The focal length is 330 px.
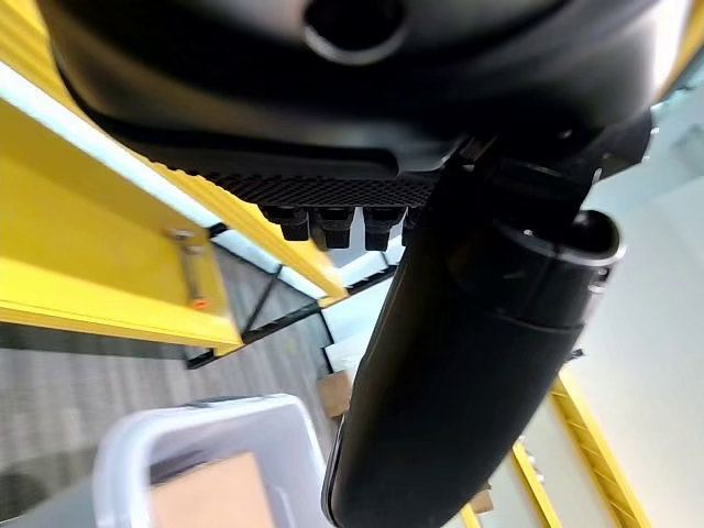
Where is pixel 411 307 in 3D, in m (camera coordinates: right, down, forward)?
(0.009, 0.007, 0.071)

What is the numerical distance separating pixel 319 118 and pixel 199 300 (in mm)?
992

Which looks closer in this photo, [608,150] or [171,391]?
[608,150]

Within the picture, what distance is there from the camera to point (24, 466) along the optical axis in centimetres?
58.4

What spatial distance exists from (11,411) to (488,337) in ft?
2.99

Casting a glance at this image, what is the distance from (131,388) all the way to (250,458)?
20.59 inches

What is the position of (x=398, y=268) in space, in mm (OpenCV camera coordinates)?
(7, -2, 76)

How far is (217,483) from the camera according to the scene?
0.47 meters

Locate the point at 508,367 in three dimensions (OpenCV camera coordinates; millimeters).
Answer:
(28, 18, 67)

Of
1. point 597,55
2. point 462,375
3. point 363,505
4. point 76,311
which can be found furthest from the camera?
point 76,311

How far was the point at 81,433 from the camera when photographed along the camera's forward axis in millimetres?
704

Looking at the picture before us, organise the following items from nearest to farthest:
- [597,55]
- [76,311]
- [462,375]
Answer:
[597,55] < [462,375] < [76,311]

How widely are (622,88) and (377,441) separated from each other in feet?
0.28

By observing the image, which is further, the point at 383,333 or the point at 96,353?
the point at 96,353

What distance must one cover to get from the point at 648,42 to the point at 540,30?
0.053ft

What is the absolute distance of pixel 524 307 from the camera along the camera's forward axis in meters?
0.06

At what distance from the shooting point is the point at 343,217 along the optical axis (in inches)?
5.84

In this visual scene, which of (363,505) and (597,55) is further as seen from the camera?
(363,505)

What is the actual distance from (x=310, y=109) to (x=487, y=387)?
0.06 m

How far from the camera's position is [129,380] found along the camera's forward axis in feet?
2.84

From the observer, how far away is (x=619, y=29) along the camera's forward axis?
45 mm

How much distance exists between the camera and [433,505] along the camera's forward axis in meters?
0.09

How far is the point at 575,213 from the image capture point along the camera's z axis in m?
0.06
